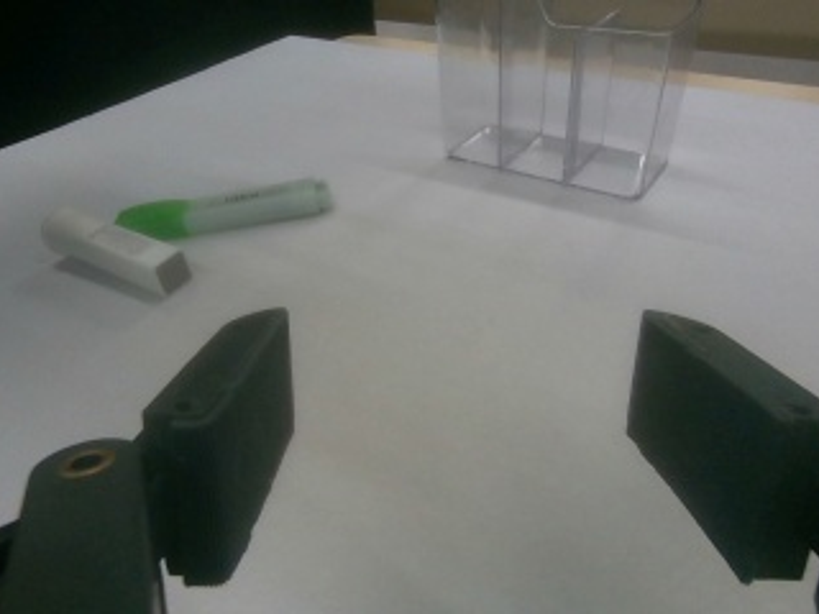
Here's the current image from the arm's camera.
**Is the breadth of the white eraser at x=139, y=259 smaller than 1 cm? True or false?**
False

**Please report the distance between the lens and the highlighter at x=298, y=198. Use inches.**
12.3 in

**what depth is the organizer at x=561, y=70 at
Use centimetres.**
28.2 cm

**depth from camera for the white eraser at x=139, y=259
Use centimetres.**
26.5 cm

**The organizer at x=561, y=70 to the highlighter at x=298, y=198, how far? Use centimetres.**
15.5 cm

